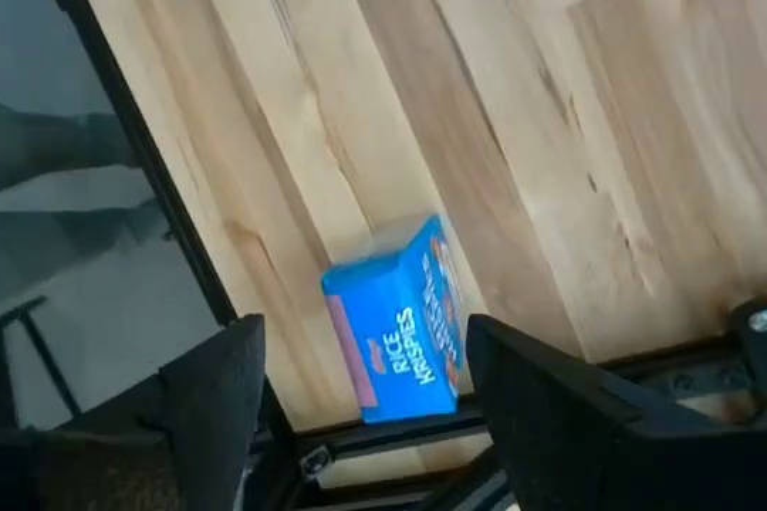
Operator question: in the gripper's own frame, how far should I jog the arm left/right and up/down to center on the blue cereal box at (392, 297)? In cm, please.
1.8 cm to the right, 2.5 cm down
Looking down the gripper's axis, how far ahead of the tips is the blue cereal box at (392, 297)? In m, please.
0.072 m
